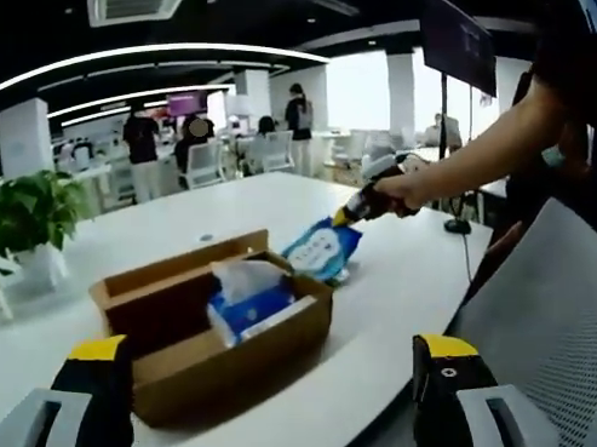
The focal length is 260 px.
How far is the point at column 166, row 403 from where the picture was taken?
I'd estimate 20.1 cm.
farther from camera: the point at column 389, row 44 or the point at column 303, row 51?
The point at column 303, row 51 is farther.
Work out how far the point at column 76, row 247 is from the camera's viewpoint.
The camera is 62.0 cm from the point at column 76, row 247.
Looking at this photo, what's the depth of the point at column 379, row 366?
It's about 30.5 cm away.
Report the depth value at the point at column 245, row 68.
It's roughly 593.4 cm from the lens.
